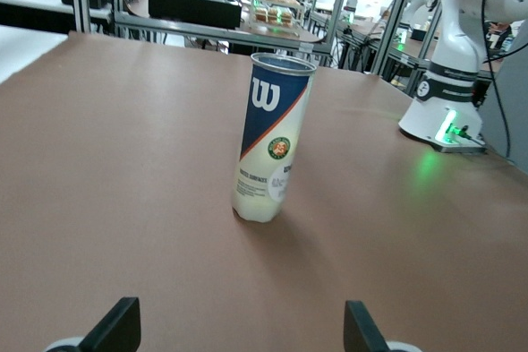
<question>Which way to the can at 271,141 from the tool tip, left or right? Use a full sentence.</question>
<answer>To center on the can at 271,141, the arm must translate right.</answer>
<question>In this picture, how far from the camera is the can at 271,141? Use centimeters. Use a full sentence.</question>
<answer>Judging by eye, the can at 271,141 is 41.8 cm from the camera.</answer>
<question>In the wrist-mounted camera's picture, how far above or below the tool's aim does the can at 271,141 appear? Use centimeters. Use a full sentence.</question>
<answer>The tool-frame vertical offset from the gripper line to the can at 271,141 comes out to 9.6 cm up.</answer>
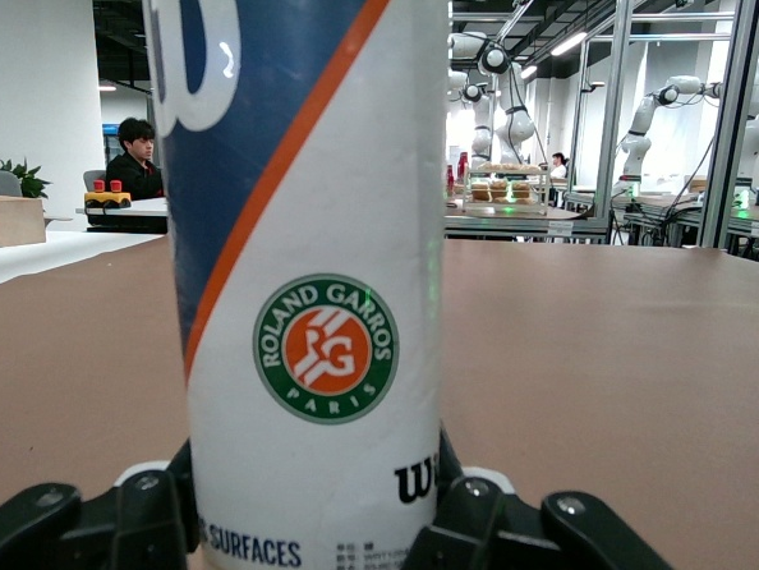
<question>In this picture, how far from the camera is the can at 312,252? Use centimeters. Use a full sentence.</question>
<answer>Judging by eye, the can at 312,252 is 9.7 cm from the camera.</answer>
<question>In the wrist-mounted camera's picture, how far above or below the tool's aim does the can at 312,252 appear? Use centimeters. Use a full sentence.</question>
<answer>The tool-frame vertical offset from the gripper line to the can at 312,252 comes out to 7.1 cm up.</answer>
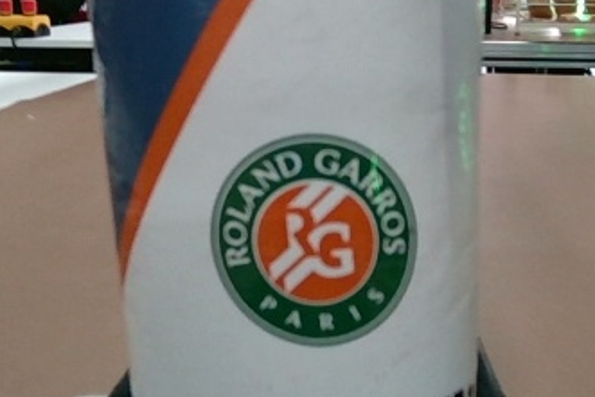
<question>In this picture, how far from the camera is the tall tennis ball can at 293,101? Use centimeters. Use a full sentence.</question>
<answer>Judging by eye, the tall tennis ball can at 293,101 is 10.1 cm from the camera.</answer>
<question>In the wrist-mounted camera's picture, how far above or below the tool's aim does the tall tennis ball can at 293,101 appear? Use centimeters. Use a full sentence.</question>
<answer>The tool-frame vertical offset from the gripper line to the tall tennis ball can at 293,101 comes out to 7.1 cm up.</answer>
